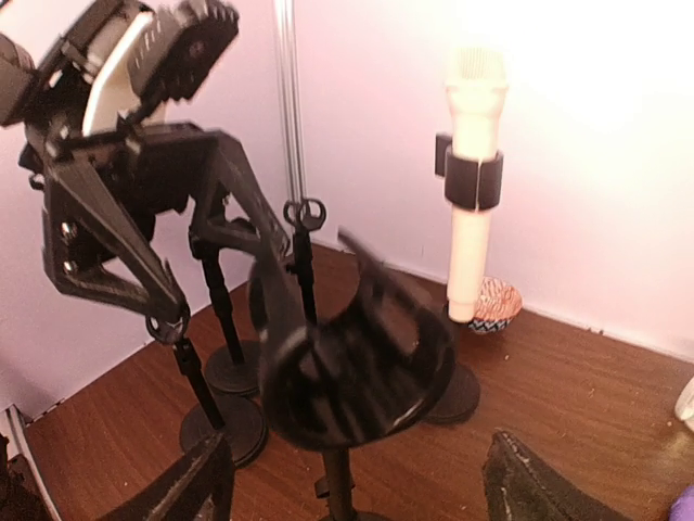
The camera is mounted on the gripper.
Which image direction, right or left, takes a centred tool away from the cream microphone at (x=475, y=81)?
left
Would it be wrong to say the gripper is to the right of the cream microphone in the wrist camera image?
yes
